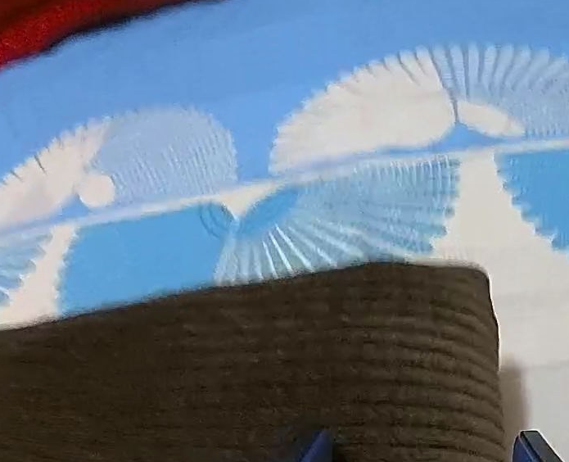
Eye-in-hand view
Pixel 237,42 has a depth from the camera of 63 centimetres.
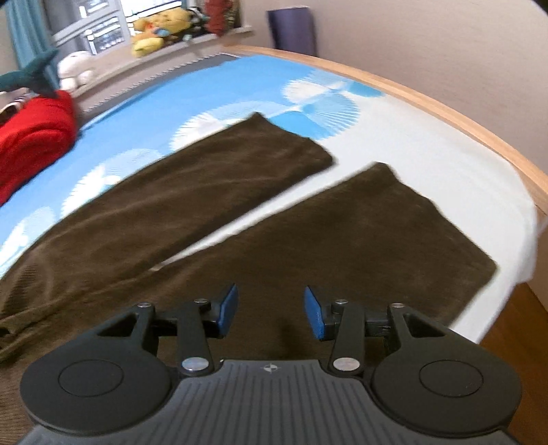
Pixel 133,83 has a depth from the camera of 103 centimetres.
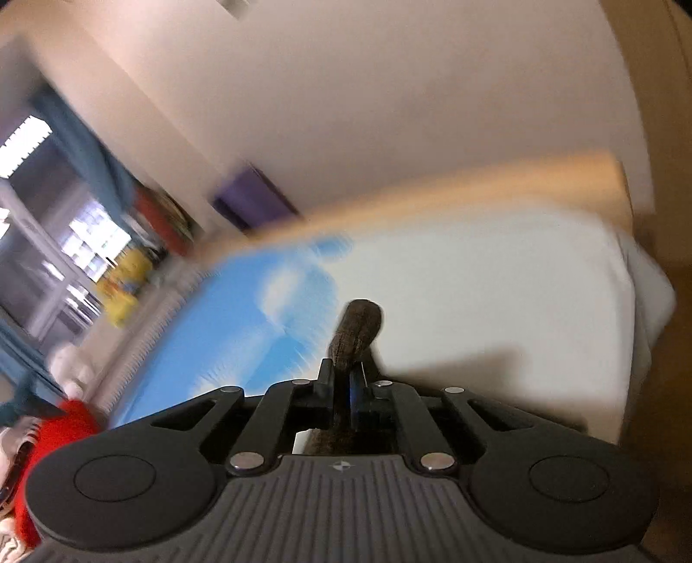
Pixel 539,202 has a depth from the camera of 31 centimetres.
